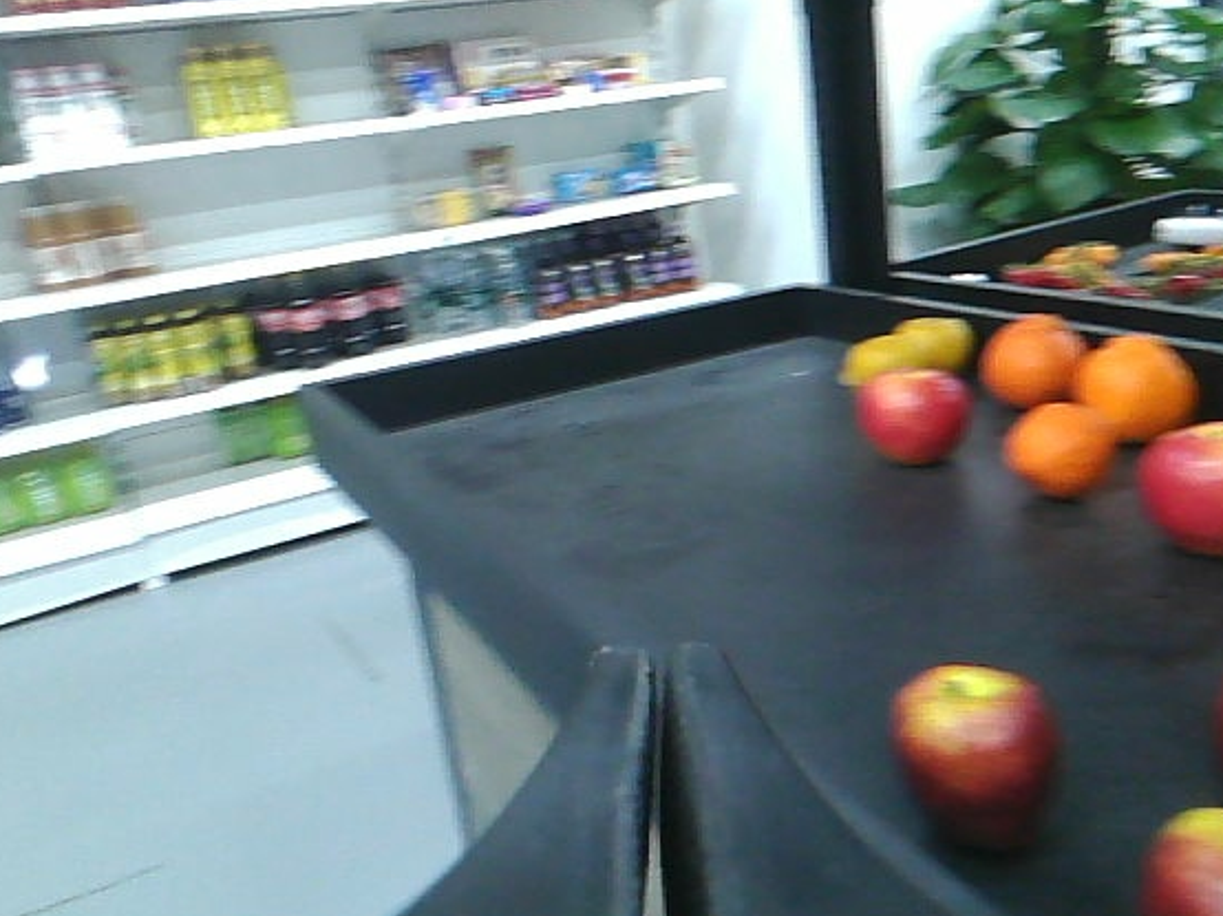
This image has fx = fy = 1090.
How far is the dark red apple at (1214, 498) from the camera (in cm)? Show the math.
Physical span ≈ 9.2 cm
Opposite edges: (1214, 422), (1214, 555)
Span in the image = 555 - 422 = 133 px
Distance from the camera = focal length * physical span / span in the image = 1090 * 9.2 / 133 = 75.4 cm
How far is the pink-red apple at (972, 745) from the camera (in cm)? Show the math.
Physical span ≈ 8.2 cm
Opposite edges: (963, 844), (981, 664)
Span in the image = sqrt((981 - 963)^2 + (844 - 664)^2) = 181 px
Distance from the camera = focal length * physical span / span in the image = 1090 * 8.2 / 181 = 49.4 cm
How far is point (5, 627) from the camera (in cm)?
253.6
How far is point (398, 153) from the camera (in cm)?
309.2
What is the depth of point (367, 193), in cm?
308.3
